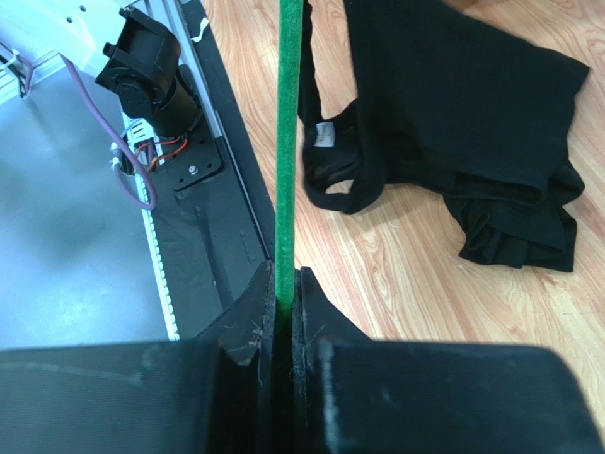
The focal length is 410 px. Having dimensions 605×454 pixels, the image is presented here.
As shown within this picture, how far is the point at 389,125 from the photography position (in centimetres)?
38.8

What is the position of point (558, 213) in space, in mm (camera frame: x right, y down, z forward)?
(219, -12, 353)

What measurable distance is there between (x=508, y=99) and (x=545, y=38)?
0.397ft

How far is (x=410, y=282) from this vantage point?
0.385 meters

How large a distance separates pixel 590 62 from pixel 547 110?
0.303 feet

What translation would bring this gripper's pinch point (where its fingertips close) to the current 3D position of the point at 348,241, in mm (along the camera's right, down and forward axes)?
(52, -2, 268)

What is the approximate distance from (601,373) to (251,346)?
13.98 inches

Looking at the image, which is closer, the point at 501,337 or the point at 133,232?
the point at 501,337

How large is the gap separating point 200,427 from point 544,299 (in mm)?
385

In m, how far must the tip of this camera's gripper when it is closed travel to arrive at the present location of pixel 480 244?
0.261

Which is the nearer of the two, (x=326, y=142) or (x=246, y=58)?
(x=326, y=142)

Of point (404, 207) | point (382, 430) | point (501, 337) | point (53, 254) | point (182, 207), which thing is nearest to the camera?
point (382, 430)

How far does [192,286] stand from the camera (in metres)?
0.443

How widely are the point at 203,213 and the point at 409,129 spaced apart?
24.9 cm

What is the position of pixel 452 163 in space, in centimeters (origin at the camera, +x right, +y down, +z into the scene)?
(13.1, -5.6, 36.1)

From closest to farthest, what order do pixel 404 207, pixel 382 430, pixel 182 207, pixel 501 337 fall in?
1. pixel 382 430
2. pixel 501 337
3. pixel 404 207
4. pixel 182 207

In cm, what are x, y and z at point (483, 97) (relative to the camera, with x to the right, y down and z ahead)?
(17.0, -12.2, 38.4)

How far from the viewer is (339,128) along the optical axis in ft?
1.422

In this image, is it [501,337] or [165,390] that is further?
[501,337]

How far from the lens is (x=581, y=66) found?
0.400 m

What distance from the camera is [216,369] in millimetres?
37

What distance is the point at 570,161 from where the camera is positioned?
0.362m

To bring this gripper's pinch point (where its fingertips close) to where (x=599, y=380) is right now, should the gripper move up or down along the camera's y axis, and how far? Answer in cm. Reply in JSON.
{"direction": "down", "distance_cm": 10.2}

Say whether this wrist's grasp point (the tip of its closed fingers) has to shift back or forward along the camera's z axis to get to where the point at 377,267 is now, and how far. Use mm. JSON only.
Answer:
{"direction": "forward", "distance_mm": 250}

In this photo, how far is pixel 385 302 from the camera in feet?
1.261

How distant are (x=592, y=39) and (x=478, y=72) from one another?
0.466 ft

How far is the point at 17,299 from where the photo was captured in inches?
20.01
